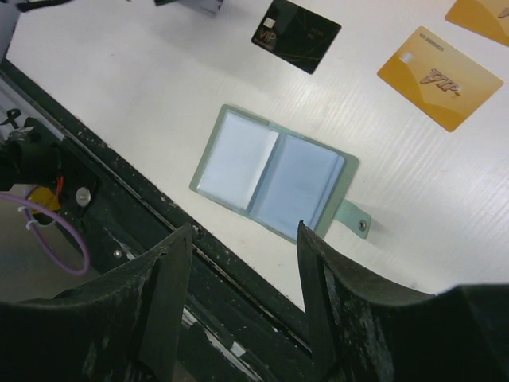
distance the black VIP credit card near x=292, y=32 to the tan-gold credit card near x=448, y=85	15.9 cm
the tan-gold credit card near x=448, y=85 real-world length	8.4 cm
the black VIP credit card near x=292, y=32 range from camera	32.3 cm
